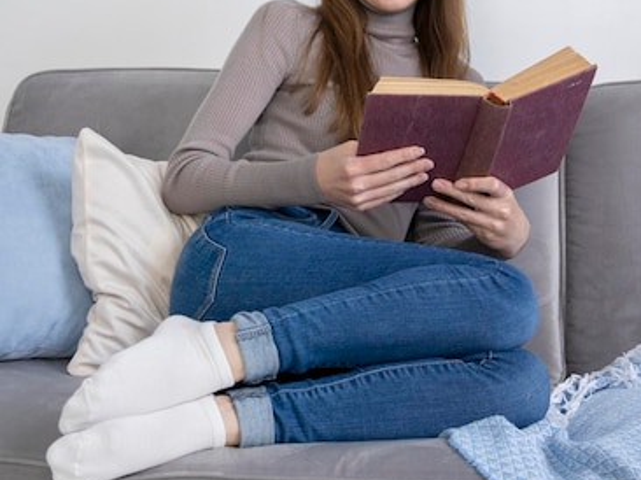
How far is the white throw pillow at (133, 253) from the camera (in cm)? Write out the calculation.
Edge pixels: (90, 129), (85, 377)
Real span ≈ 38.6 cm
Span in the image = √((90 - 85)² + (377 - 129)²) = 248 px
Focal length ≈ 1230 px
Distance = focal length · real span / span in the image = 1230 · 38.6 / 248 = 191.4 cm
